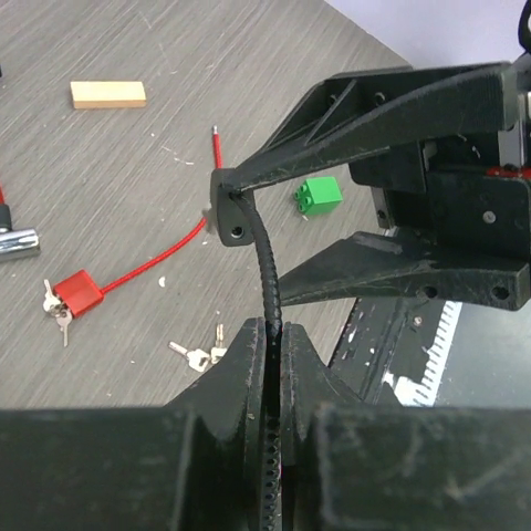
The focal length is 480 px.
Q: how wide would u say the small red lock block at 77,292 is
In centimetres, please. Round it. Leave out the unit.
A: 3
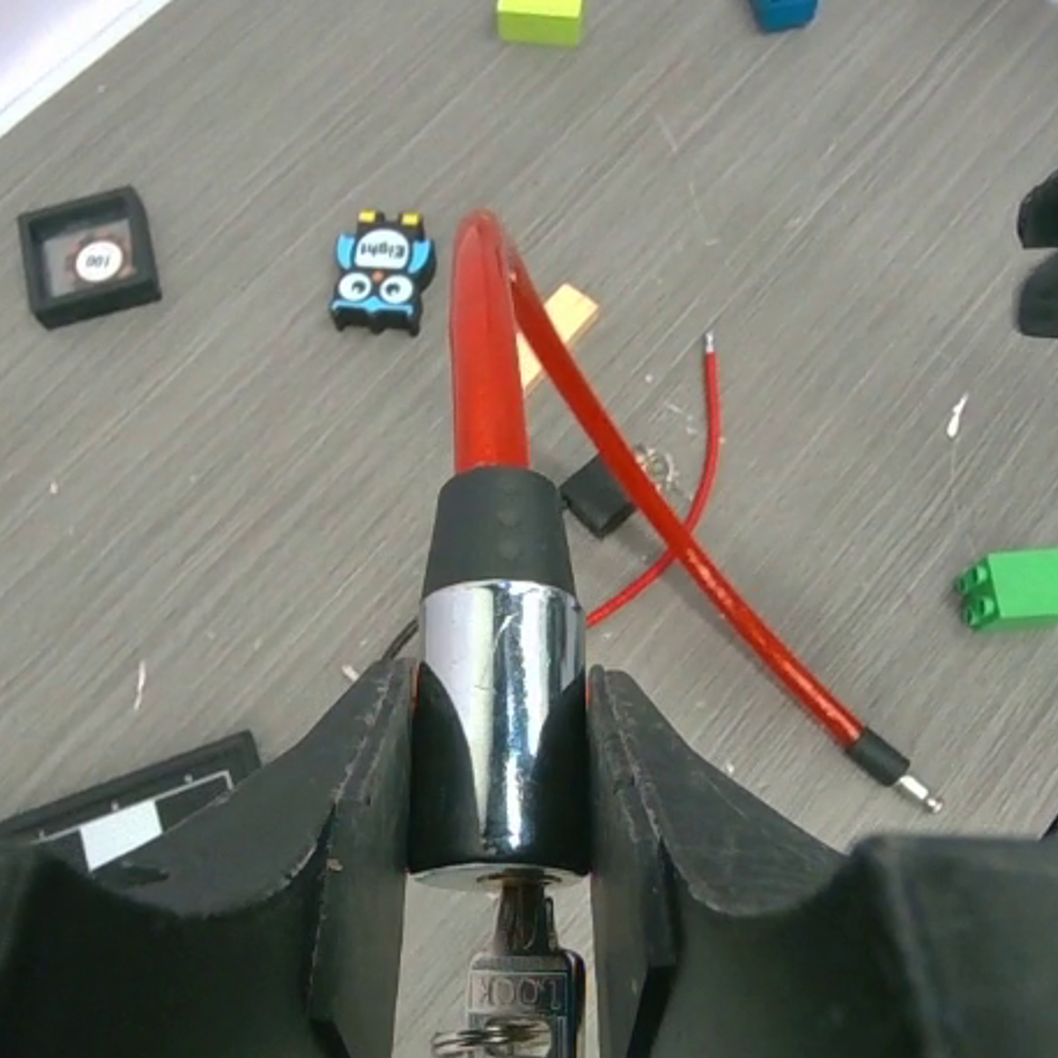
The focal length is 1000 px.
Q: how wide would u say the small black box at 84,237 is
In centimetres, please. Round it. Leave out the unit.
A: 7
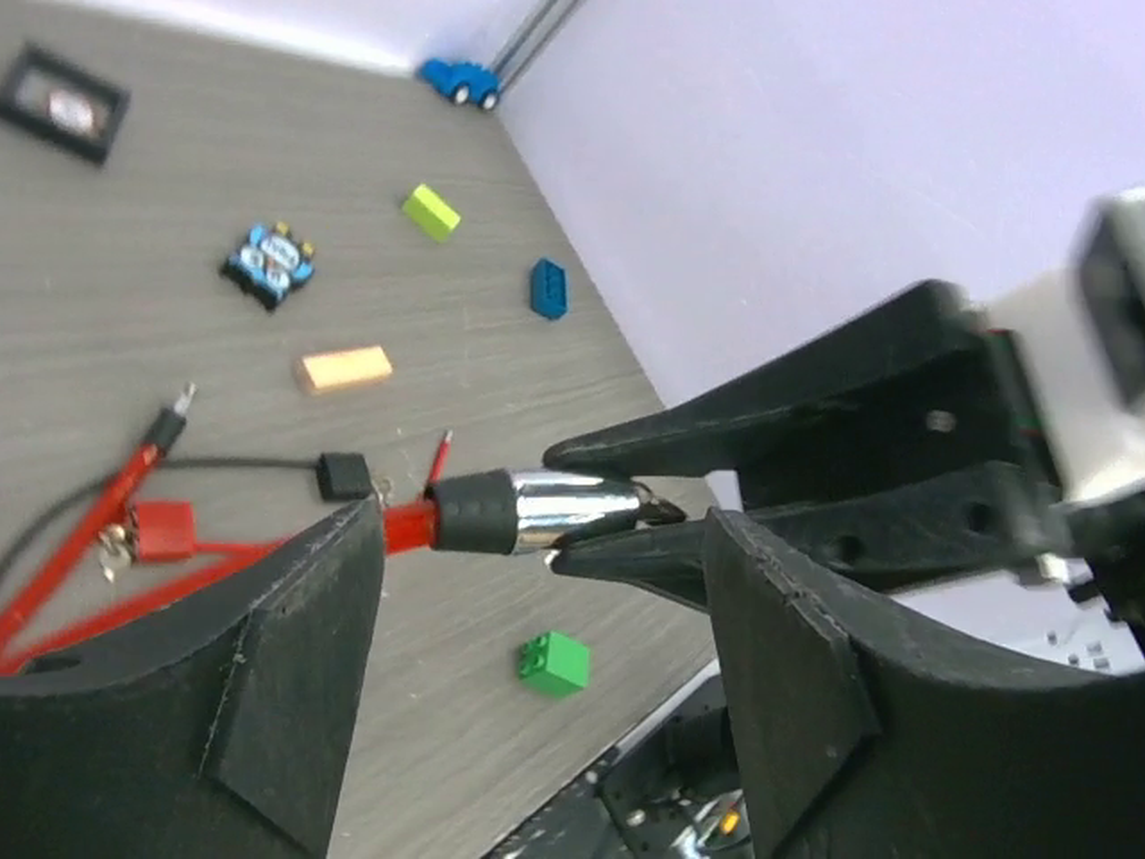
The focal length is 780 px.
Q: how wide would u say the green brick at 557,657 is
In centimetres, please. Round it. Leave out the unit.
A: 5
